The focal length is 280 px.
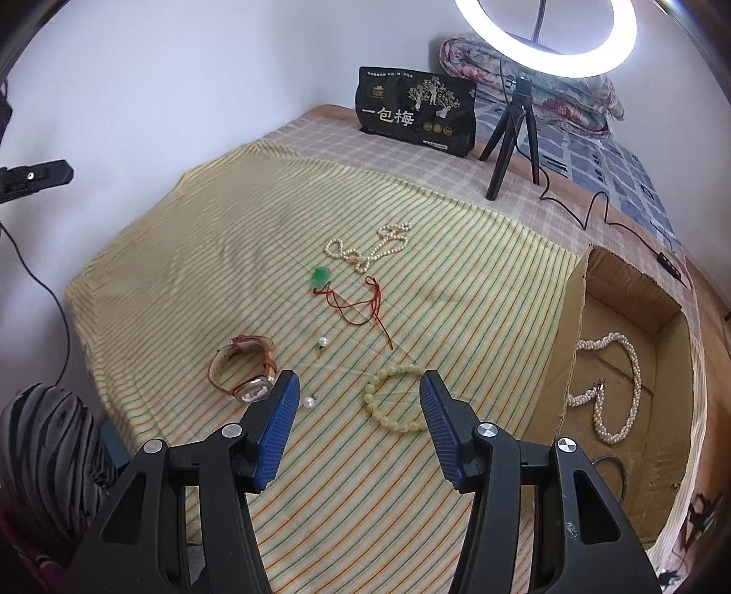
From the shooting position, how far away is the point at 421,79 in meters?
0.36

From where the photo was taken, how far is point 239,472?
0.197 ft

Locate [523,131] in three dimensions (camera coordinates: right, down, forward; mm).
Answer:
(475, -500, 598)

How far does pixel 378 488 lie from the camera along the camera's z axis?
0.17m

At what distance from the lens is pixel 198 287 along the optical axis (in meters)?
0.28

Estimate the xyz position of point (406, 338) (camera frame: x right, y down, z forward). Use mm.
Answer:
(39, 29, 232)

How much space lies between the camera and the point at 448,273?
272 millimetres

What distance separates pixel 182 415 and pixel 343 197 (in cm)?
31.5

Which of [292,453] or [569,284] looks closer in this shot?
[292,453]

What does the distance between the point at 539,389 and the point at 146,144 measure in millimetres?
646

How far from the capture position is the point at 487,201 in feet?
1.15

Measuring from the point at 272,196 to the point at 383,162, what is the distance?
185 millimetres

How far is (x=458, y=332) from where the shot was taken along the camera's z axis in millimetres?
233

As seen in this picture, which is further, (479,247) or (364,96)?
(364,96)

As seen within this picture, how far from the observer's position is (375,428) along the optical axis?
19.2 cm

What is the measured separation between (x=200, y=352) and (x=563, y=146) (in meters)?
0.98

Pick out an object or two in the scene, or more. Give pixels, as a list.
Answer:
- pearl necklace (614, 388)
- bead bracelet (394, 399)

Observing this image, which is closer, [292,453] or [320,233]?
[292,453]
